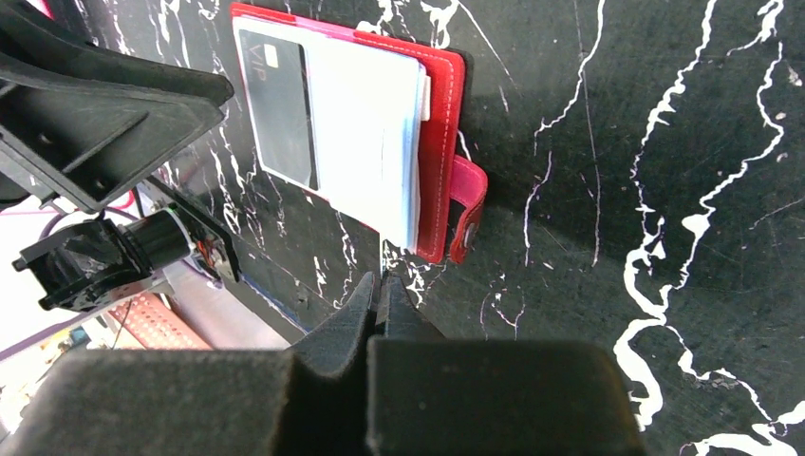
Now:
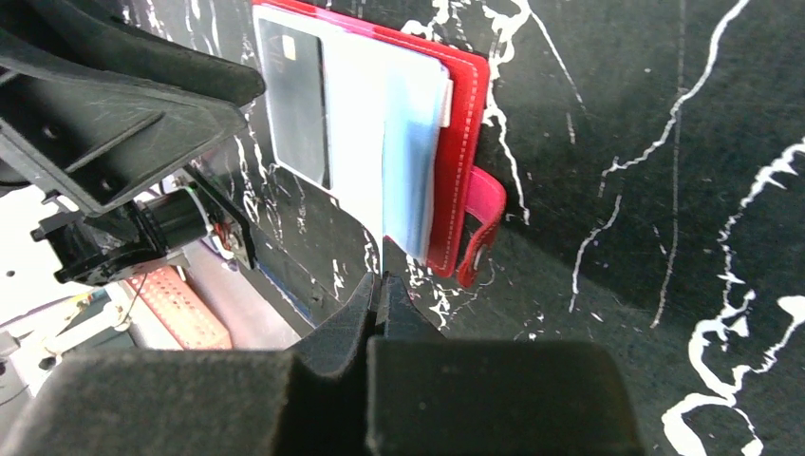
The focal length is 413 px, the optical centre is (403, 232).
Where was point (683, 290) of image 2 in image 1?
[612, 226]
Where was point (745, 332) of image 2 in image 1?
[663, 255]
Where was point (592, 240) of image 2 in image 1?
[535, 196]
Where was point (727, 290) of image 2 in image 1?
[644, 220]
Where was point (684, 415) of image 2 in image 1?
[630, 342]
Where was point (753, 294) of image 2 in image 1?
[663, 219]
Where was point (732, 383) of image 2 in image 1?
[661, 303]
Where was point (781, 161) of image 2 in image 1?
[663, 103]
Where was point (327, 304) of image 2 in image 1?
[313, 304]
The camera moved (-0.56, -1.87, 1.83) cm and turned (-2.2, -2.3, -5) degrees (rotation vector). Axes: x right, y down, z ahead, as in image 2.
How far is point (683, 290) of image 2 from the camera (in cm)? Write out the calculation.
Match in image 1: (612, 226)
Lens distortion: small
Without the rotation = (612, 226) rotated by (2.2, 2.3, 5) degrees = (634, 229)
Disparity in y = 229 − 290 = -61 px
Pixels from centre = 229 − 232 = -3 px
Depth = (focal length × move down − pixels from centre × move ahead) / disparity = (413 × (-1.87) − (-3) × 1.83) / (-61) = (-772.31 − (-5.49)) / (-61) = -766.82 / (-61) = 12.6 cm
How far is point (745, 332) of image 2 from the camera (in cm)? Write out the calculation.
Match in image 1: (663, 255)
Lens distortion: small
Without the rotation = (663, 255) rotated by (2.2, 2.3, 5) degrees = (684, 263)
Disparity in y = 263 − 332 = -69 px
Pixels from centre = 263 − 232 = 31 px
Depth = (focal length × move down − pixels from centre × move ahead) / disparity = (413 × (-1.87) − 31 × 1.83) / (-69) = (-772.31 − 56.73) / (-69) = -829.04 / (-69) = 12.0 cm
